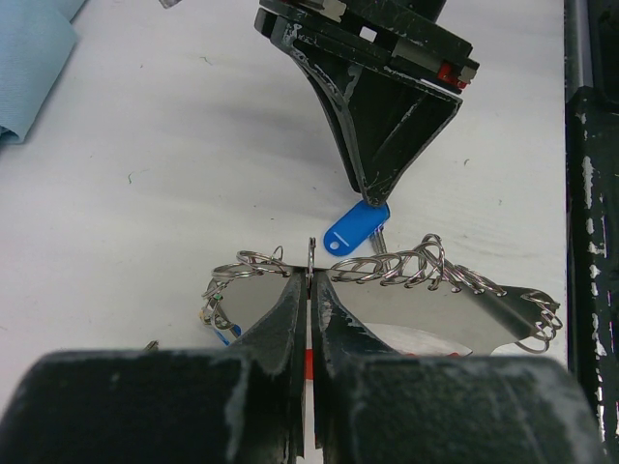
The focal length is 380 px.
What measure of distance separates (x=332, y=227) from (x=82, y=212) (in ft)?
0.57

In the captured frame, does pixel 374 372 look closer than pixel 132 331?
Yes

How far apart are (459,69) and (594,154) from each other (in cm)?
17.4

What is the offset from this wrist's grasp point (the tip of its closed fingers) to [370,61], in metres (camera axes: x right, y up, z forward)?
(0.026, 0.093, 0.014)

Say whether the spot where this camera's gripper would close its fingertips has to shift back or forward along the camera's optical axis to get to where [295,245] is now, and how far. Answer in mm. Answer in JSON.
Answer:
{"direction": "forward", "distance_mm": 99}

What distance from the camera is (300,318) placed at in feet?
0.32

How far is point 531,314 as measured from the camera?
167 mm

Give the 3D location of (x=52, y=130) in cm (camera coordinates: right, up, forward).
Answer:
(-20.9, 8.0, 29.7)

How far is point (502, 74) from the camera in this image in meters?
0.32

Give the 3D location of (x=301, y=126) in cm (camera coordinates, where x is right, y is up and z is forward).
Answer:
(-1.1, 8.3, 29.6)

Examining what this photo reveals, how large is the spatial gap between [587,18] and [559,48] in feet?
0.17

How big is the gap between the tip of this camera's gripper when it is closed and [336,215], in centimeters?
11.4

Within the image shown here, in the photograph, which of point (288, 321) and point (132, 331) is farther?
point (132, 331)

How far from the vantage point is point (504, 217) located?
0.26 metres

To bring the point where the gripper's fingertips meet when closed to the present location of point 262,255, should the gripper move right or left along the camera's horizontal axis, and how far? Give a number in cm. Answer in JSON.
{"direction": "left", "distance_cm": 2.8}

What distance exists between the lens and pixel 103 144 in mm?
290

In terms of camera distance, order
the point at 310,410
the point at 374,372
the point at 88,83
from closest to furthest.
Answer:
the point at 374,372
the point at 310,410
the point at 88,83

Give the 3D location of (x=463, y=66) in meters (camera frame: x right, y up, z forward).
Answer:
(0.069, 0.077, 0.174)

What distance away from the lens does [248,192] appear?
267 millimetres

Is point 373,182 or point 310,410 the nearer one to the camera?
point 310,410

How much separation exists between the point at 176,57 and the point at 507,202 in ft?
0.99

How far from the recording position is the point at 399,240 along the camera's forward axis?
24.9 cm

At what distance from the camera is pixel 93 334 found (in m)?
0.22

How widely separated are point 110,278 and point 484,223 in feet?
0.81

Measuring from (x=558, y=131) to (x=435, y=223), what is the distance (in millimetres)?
137

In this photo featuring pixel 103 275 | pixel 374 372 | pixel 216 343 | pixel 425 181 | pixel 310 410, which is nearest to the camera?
pixel 374 372

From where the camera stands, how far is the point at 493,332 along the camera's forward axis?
181 mm
